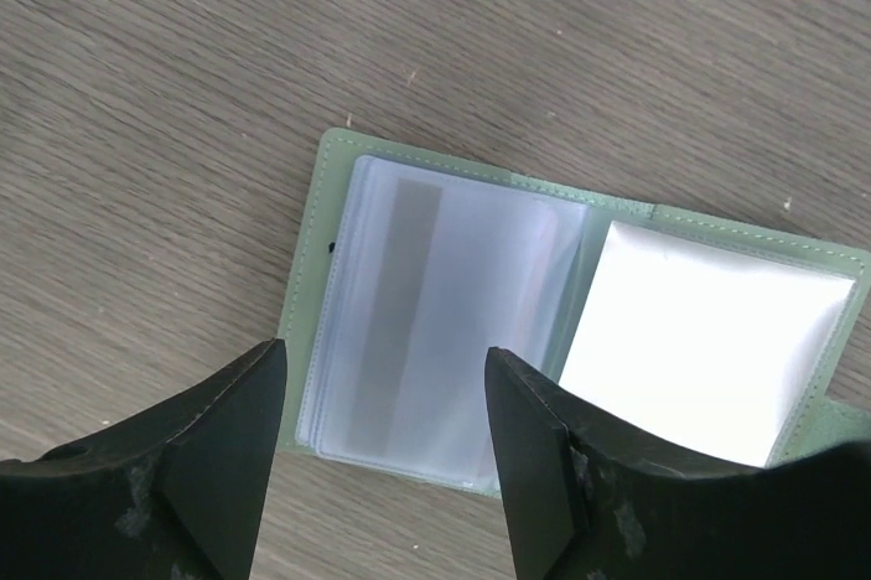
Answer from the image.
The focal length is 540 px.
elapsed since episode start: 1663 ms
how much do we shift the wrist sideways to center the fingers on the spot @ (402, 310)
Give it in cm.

0.6 cm to the right

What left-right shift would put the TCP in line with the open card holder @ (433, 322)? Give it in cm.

1.6 cm to the right

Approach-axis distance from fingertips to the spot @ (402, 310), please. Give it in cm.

1.8 cm

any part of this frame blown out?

Yes, the white panel on the right is close to overexposed.

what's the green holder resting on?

A wood-grain surface

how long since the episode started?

1663 ms

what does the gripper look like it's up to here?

Probably handling the open card holder

